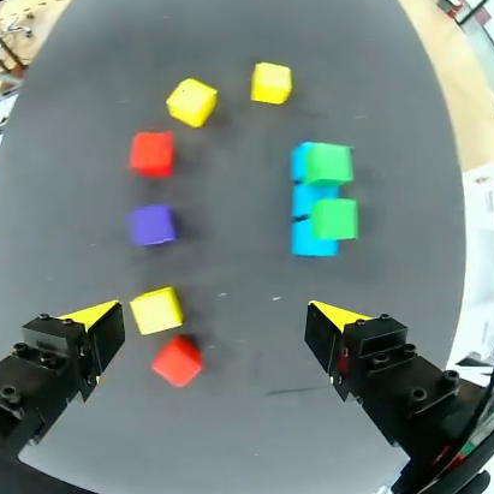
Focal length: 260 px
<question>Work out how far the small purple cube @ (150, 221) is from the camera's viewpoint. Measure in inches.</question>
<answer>7.7 inches</answer>
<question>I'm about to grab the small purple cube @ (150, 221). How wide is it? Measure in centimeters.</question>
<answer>3.4 centimeters</answer>
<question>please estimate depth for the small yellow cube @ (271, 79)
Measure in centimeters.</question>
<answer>22.3 centimeters</answer>
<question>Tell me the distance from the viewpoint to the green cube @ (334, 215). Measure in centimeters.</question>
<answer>17.9 centimeters</answer>
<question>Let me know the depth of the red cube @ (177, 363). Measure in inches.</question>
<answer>7.2 inches</answer>
